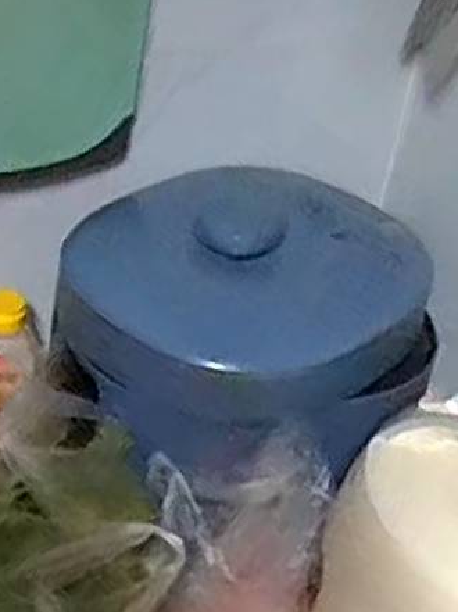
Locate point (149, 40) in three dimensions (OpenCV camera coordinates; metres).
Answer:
(-0.068, -0.230, 0.812)

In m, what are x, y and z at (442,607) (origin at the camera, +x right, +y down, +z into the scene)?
(0.136, 0.192, 0.665)

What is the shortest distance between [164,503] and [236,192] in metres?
0.28

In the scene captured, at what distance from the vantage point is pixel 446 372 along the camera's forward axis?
96.0cm

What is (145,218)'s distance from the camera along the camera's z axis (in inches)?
31.81

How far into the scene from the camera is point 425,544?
26.53 inches

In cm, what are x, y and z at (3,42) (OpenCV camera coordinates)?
(-18.1, -21.1, 74.3)

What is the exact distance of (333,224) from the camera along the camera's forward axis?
0.82 metres

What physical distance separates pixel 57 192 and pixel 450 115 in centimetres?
37.5

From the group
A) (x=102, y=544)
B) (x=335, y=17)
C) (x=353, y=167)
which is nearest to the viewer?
(x=102, y=544)

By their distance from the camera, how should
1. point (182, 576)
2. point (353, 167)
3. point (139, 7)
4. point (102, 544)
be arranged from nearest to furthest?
point (102, 544) → point (182, 576) → point (139, 7) → point (353, 167)

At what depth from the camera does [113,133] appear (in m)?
0.84

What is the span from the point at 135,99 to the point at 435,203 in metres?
0.33

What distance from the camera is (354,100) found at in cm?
94.6

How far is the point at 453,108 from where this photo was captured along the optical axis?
0.90m

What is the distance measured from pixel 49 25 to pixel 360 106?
1.106 ft

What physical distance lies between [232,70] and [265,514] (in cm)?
39.5

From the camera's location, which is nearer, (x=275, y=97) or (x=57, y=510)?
(x=57, y=510)

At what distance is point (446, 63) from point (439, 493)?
1.338 feet

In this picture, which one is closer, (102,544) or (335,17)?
(102,544)

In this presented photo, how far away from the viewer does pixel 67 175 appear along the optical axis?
84.2 centimetres

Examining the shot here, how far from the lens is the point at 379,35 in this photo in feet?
3.00

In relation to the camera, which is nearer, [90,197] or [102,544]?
[102,544]
